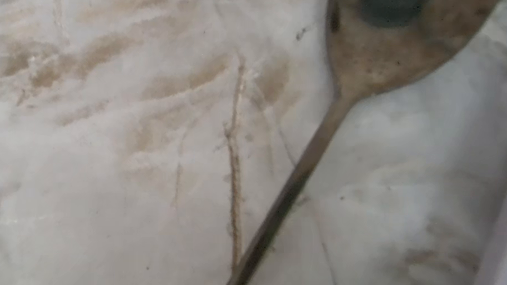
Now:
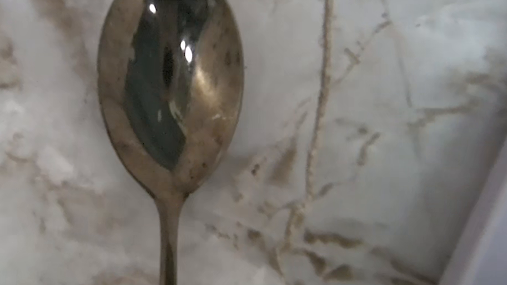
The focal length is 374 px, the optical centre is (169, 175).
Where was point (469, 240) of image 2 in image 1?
out of view
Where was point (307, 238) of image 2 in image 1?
out of view
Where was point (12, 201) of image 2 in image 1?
out of view
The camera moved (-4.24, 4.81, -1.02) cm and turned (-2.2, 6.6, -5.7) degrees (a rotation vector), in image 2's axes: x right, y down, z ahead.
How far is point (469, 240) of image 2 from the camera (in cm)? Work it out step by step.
In image 1: out of view, so can't triangulate
Depth by eye ≈ 10.3 cm
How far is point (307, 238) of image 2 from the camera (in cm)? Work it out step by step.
In image 1: out of view, so can't triangulate
Depth by eye ≈ 10.6 cm
